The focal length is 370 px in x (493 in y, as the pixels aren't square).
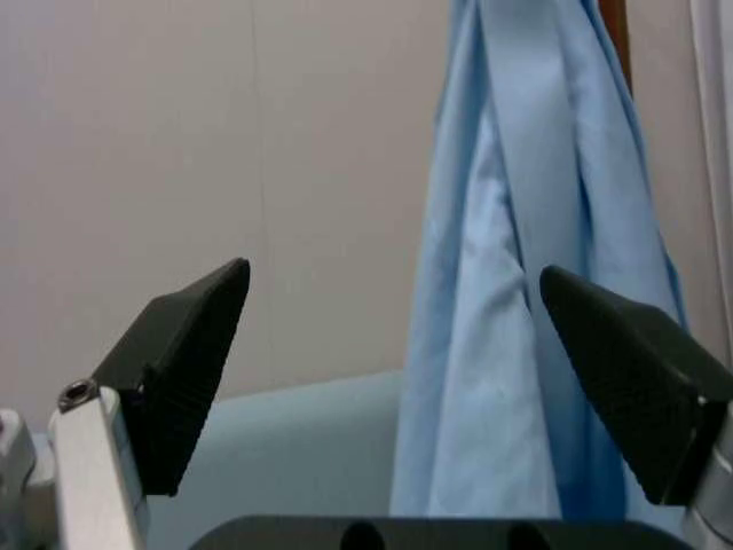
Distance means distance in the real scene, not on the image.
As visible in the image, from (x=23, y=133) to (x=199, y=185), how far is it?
0.271m

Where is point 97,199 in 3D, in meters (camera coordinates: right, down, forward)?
(-0.449, -0.098, 0.621)

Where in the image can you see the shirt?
(515,332)

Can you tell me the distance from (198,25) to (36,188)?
0.340 m

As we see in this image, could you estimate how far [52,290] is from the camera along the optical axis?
59.8 cm

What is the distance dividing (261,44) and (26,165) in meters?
0.418

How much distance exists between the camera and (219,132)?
0.678 m

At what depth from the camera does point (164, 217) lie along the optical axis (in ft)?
2.128

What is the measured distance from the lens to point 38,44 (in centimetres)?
60.7

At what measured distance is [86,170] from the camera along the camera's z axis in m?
0.618

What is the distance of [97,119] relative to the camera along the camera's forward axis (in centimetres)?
62.6

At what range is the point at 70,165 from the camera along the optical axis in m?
0.612

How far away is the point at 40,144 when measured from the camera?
1.978 feet

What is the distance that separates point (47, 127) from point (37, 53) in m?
0.093

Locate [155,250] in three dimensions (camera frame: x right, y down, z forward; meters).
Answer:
(-0.363, -0.035, 0.643)
